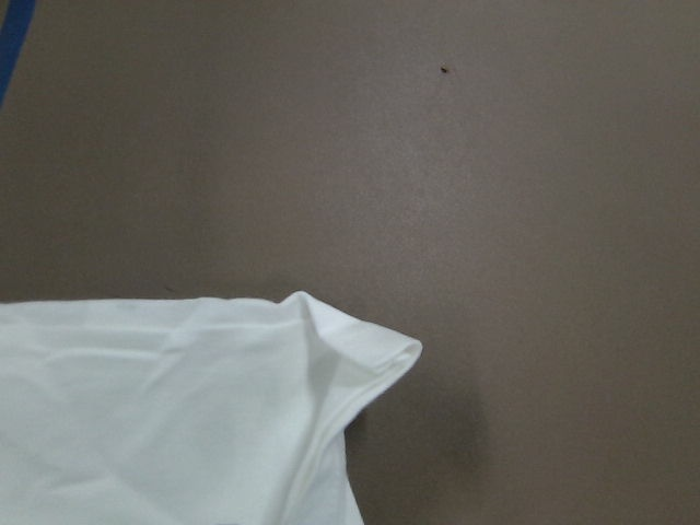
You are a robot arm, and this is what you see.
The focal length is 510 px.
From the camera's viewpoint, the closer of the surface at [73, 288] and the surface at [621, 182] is the surface at [73, 288].
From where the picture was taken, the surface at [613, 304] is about 21 cm away.
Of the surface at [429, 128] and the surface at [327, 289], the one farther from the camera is the surface at [429, 128].
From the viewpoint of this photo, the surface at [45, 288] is 17 cm away.
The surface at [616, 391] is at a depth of 20 cm.
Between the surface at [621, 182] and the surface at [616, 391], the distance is 10 cm.
